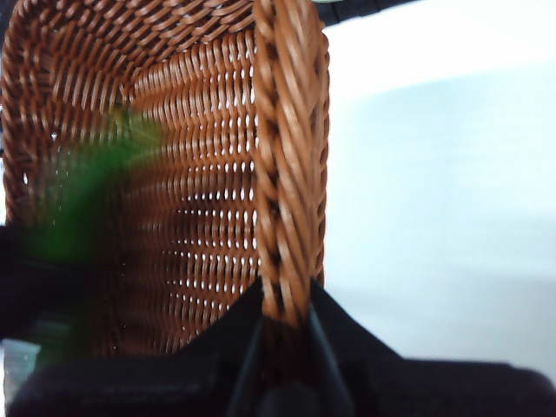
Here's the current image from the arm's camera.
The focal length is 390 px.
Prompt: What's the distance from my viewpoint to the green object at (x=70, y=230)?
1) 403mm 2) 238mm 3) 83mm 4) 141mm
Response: 2

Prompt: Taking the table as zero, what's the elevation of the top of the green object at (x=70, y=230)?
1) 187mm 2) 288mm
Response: 1

